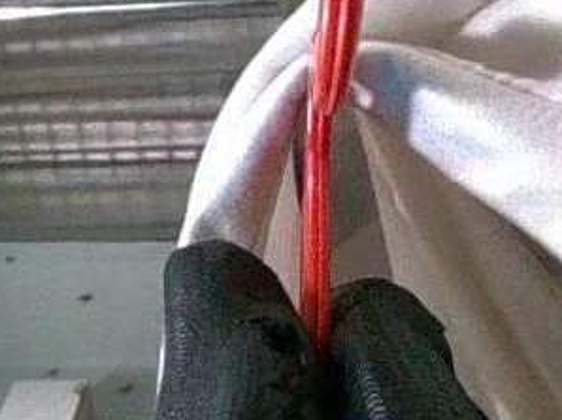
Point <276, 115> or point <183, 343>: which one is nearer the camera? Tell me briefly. Point <183, 343>, I think.
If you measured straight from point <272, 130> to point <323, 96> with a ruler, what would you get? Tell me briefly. Approximately 1.6 centimeters.
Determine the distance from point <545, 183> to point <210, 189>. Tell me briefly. Best guess: 4.4 centimeters.
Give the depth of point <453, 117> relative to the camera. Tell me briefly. 10.3 centimeters or so.
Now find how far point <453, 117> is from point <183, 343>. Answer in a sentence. My estimate is 5.1 centimeters.
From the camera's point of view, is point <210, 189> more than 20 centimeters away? No.
